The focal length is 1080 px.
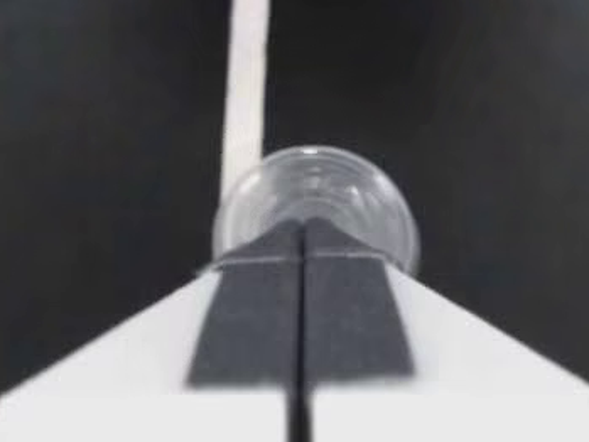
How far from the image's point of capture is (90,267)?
0.262 m

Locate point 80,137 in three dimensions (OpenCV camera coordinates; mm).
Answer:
(-54, -21, 274)

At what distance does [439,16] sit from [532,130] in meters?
0.041

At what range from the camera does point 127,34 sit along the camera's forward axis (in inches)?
11.20

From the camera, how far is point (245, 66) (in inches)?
11.16

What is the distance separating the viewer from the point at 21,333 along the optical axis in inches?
10.05

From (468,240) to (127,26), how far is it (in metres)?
0.106

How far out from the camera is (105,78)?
0.918 ft

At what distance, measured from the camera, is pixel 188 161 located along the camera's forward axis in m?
0.273

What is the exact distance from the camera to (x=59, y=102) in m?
0.277

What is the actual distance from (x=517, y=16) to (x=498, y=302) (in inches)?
3.25

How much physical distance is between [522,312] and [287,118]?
0.252 feet

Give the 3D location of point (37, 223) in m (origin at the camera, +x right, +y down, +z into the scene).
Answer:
(-0.063, 0.001, 0.265)

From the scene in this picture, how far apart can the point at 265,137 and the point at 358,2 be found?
0.157 feet

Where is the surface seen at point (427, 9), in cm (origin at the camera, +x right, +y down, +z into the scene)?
(3.6, -5.8, 29.2)

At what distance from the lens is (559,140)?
0.279 metres

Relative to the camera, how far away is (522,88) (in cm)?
28.5
